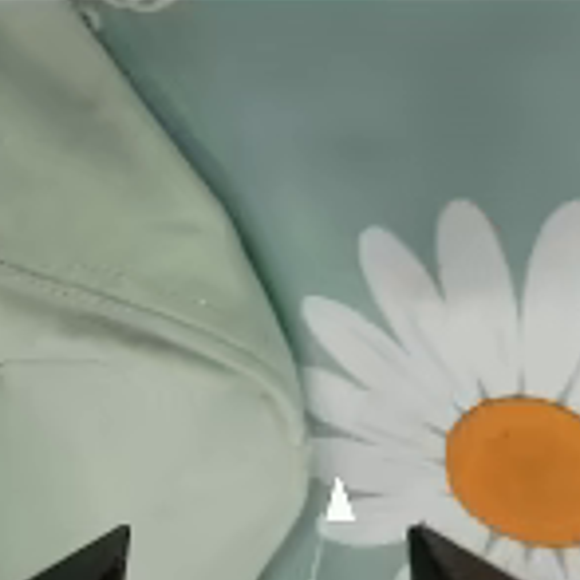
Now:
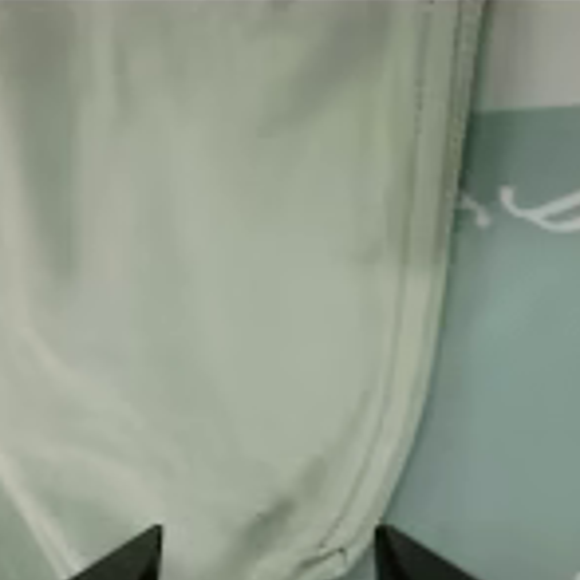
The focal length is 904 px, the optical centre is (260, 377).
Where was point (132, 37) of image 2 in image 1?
out of view
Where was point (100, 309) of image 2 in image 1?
out of view
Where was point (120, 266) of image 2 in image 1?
out of view
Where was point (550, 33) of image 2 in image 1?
out of view
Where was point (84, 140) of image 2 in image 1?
out of view
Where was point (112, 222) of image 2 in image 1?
out of view
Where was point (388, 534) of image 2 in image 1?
on the gripper
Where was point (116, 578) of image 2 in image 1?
on the gripper
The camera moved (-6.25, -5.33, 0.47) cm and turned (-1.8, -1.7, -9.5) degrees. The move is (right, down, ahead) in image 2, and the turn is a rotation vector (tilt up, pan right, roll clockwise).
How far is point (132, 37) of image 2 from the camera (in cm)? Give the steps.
In image 1: out of view, so can't triangulate
Depth ≈ 22.3 cm
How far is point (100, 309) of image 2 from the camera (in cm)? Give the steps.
In image 1: out of view, so can't triangulate
Depth ≈ 27.4 cm
